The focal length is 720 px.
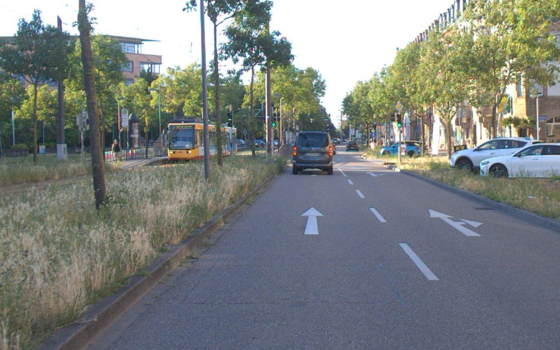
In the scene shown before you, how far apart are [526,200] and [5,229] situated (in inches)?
453

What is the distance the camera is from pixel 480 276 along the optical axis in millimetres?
8213

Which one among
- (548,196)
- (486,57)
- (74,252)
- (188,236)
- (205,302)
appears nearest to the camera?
(205,302)

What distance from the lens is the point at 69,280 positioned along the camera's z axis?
250 inches

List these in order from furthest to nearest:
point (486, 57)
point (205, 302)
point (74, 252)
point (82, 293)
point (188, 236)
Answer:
point (486, 57) → point (188, 236) → point (74, 252) → point (205, 302) → point (82, 293)

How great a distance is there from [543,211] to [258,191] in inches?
344

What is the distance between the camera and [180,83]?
7217 centimetres

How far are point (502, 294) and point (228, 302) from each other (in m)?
2.74

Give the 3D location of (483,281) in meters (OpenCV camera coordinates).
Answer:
(2.24, 1.12, 7.85)

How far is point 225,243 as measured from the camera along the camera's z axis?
10.9 meters

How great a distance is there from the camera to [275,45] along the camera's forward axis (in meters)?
35.9

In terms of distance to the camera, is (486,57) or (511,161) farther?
(486,57)

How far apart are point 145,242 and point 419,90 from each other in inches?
1637

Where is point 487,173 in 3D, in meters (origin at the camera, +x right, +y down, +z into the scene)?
(6.90, -0.05, 23.60)

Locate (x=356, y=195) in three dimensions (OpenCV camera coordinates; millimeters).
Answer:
(2162, 550, 20394)

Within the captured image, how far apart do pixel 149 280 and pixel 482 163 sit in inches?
869

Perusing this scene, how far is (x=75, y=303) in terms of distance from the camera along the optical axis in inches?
227

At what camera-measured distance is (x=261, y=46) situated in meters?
35.8

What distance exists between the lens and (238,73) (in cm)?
3682

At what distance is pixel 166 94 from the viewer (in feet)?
249

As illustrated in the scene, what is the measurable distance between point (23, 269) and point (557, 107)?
61.3 meters

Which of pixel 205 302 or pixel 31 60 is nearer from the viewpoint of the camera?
pixel 205 302

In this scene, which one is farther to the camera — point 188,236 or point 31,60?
point 31,60
